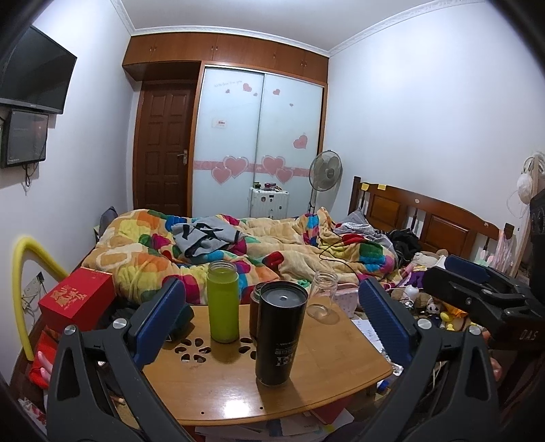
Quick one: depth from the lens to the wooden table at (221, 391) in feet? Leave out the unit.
0.9
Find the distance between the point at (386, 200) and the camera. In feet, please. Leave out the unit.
4.9
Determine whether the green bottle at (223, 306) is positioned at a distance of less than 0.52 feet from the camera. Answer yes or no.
no
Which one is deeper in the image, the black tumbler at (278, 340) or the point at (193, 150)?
point at (193, 150)
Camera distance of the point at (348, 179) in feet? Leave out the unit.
6.6
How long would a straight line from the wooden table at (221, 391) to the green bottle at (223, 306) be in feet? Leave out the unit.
0.6
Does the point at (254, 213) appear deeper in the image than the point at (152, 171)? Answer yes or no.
no
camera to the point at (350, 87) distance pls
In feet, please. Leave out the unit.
6.0
